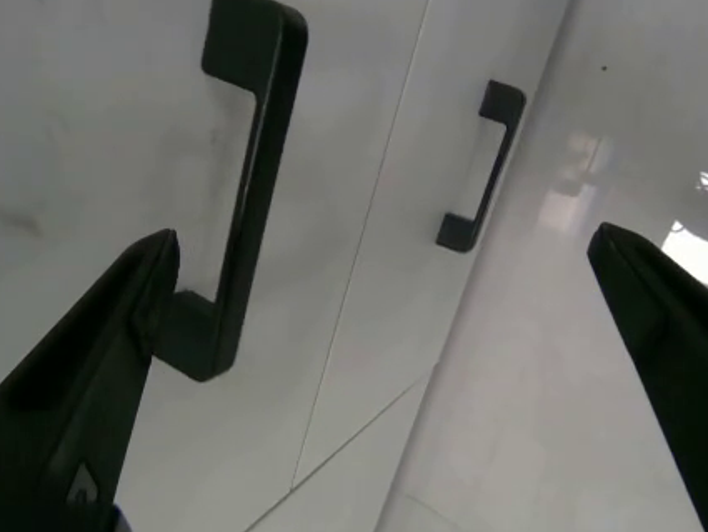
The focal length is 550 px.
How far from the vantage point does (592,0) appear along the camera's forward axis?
1.530ft

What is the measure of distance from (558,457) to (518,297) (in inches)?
6.26

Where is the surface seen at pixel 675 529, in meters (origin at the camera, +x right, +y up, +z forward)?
(0.284, -0.233, 0.480)

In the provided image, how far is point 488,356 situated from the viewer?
55.1 cm

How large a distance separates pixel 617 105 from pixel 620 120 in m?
0.01

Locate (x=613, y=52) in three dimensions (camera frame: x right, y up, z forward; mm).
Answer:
(215, 176, 463)

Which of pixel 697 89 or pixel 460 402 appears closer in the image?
pixel 697 89

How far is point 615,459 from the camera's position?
1.640 ft

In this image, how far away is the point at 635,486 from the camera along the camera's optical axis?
1.618 feet

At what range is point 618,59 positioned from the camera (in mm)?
462

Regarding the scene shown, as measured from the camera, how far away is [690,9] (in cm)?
43.3

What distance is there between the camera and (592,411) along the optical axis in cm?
50.6

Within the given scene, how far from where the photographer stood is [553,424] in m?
0.53

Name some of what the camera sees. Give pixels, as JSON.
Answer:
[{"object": "bottom drawer handle", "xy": [502, 102]}]

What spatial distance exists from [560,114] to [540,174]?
5.4 cm

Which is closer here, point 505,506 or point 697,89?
point 697,89

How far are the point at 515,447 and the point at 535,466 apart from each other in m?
0.03
